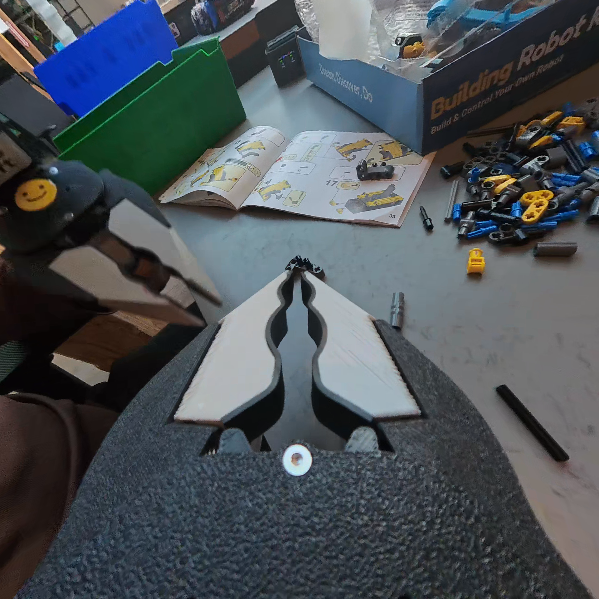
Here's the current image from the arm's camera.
Prompt: Distance from camera: which is greater, the surface at (179, 373) or the surface at (266, 230)? Return JSON.
Response: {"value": "surface at (266, 230)"}

Prompt: How far into the scene is the surface at (228, 20), counting from the camera? Measure in mm. Return JSON.
Response: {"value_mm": 618}

Prompt: How far is the surface at (17, 256) from the surface at (228, 20)? Measure in mm. Return JSON.
Response: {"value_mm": 802}

Prompt: Does the gap between the lens and the surface at (330, 92) exceed 500 mm? Return JSON.
Response: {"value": false}

Prompt: i need the depth for the surface at (279, 250)
Measure in mm. Return JSON.
Response: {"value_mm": 231}

